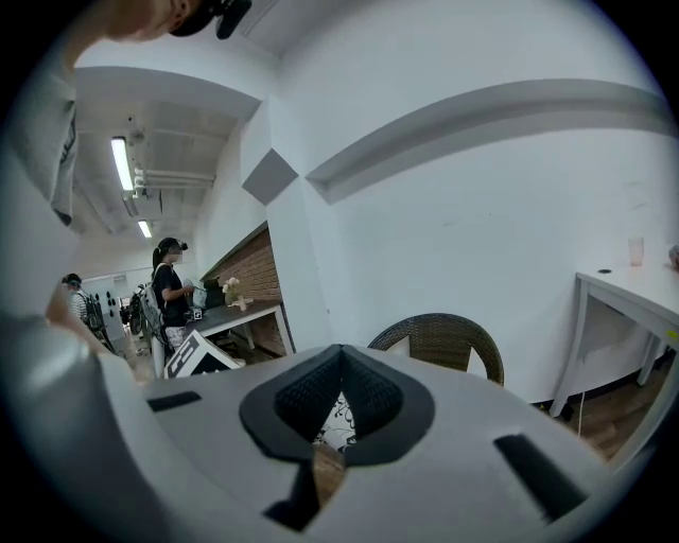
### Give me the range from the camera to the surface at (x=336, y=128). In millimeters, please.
628

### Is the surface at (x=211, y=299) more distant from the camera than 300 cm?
No.

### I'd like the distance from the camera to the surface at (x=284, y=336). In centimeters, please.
136.8

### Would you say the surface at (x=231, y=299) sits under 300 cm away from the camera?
Yes.

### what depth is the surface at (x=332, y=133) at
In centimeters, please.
64.4

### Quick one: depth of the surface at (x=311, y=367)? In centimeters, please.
7.9

